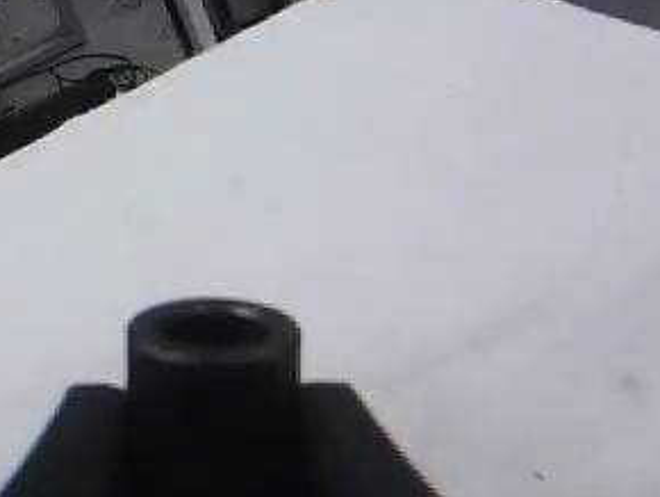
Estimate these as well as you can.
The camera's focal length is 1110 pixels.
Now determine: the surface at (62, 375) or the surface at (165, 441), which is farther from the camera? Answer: surface at (62, 375)
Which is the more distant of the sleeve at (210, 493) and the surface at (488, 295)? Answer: surface at (488, 295)
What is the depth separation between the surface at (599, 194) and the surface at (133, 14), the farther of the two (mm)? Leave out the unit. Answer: 2461
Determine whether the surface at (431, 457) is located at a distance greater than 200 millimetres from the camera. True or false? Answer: true
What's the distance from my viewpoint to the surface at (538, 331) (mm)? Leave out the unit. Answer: 477
